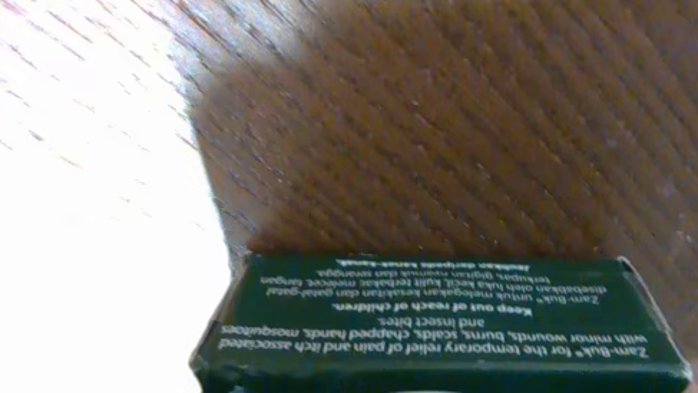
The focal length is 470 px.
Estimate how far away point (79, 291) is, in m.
0.081
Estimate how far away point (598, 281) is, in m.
0.072
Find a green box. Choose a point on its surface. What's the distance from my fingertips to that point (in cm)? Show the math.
Where the fingertips would meet: at (414, 391), depth ≈ 9.5 cm
Green box: at (394, 369), depth ≈ 5.8 cm
Forward = object depth - fingertip depth = 5.8 - 9.5 = -3.7 cm
Right of the fingertips ≈ -0.2 cm
Down from the fingertips ≈ -1.6 cm
Distance = sqrt(forward^2 + right^2 + down^2) = sqrt((-3.7)^2 + (-0.2)^2 + (-1.6)^2) = 4.0 cm
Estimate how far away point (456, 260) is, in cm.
7.6
